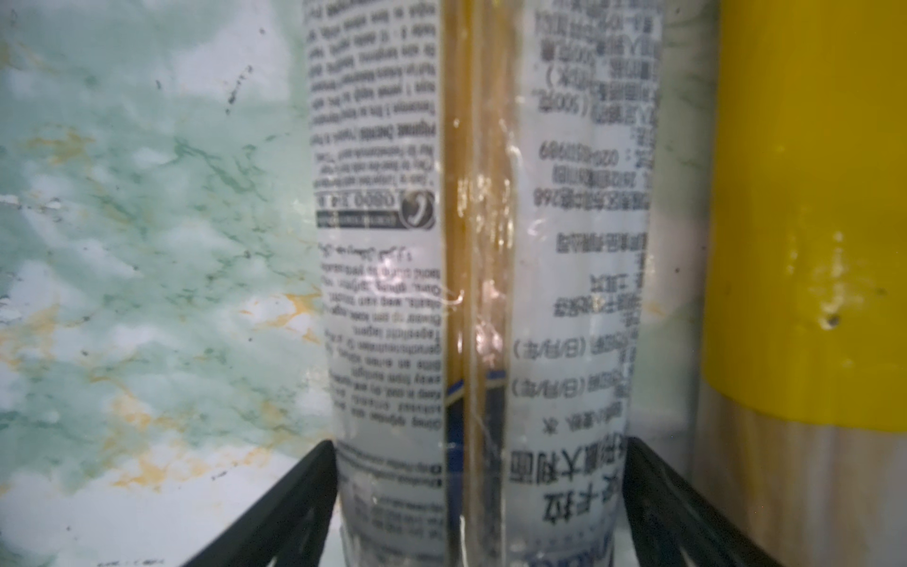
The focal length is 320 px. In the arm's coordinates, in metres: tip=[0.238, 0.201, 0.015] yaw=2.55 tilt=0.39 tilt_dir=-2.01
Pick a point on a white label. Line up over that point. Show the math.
White label: pixel (593, 256)
Going straight down, the gripper lands at: (473, 446)
Gap right in the picture ≈ 0.024 m
Gap up in the picture ≈ 0.057 m
Picture right, in the arm's axes = (cos(yaw), sin(yaw)) = (cos(2.55), sin(2.55)) = (-0.830, 0.558)
Picture up, in the arm's axes = (-sin(yaw), cos(yaw)) = (-0.558, -0.830)
Move = gap right · picture right + gap up · picture up = 0.024 · (-0.830, 0.558) + 0.057 · (-0.558, -0.830) = (-0.052, -0.034) m
New position = tip + move = (0.238, 0.201) + (-0.052, -0.034) = (0.186, 0.167) m
Length of the move = √((-0.052)² + (-0.034)²) = 0.062 m
Already lined up (within 0.02 m)? 0.062 ≥ 0.02, so no
